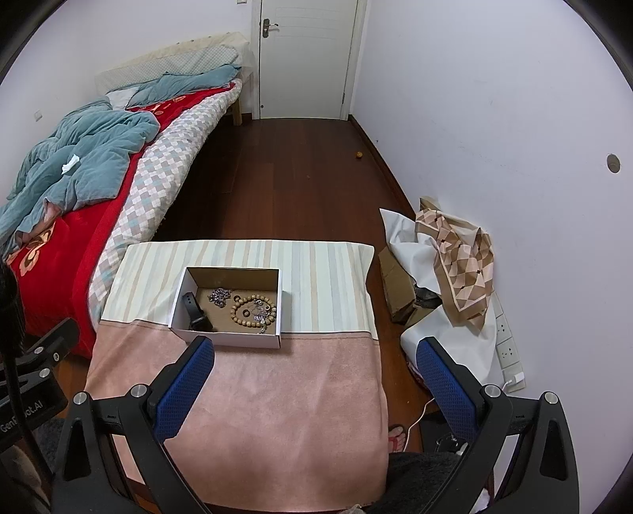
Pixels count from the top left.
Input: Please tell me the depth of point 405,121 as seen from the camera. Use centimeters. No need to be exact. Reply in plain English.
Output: Maybe 115 centimetres.
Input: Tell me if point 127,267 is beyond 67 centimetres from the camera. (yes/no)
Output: no
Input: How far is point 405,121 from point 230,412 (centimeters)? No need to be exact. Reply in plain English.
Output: roughly 150 centimetres
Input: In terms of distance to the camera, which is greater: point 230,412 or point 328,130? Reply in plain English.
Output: Point 328,130 sits farther back.
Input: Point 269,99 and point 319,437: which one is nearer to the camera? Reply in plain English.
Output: The closer one is point 319,437.
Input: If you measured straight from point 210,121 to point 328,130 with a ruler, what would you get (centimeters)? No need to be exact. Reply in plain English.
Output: roughly 123 centimetres
